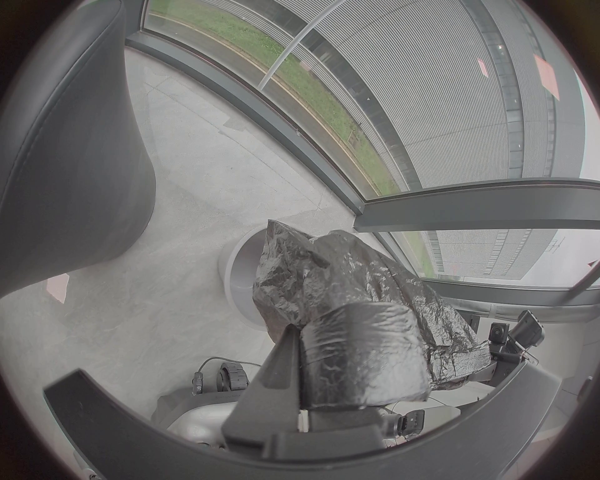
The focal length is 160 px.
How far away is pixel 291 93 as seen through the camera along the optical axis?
438mm

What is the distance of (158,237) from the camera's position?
354 millimetres

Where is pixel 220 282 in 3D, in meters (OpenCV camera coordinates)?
(-0.243, 0.128, 0.461)

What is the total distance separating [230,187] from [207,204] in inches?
3.58

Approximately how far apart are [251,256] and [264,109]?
1.743 ft

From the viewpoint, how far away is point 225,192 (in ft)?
1.53

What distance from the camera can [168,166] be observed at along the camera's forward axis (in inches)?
14.11

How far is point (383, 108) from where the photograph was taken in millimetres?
382

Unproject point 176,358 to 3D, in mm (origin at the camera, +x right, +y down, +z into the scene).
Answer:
(-388, 371, 362)

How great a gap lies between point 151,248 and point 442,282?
227.4 cm

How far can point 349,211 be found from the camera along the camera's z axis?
32.97 inches

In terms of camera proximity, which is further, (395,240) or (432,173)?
(395,240)

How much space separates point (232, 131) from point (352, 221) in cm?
69.5

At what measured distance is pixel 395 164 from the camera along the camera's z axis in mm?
560

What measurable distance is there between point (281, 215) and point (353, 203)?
401 mm

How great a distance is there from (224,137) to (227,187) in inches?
7.06

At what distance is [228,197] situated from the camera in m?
0.47

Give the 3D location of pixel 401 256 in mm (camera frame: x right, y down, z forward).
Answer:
(829, 126, 1183)

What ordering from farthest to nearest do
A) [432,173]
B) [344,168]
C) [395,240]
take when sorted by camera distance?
[395,240] → [344,168] → [432,173]

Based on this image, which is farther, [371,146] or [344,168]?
[344,168]

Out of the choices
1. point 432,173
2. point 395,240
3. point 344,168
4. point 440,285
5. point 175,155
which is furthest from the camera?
point 440,285

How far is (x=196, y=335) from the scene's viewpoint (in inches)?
16.03

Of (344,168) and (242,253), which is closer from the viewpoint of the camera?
(242,253)
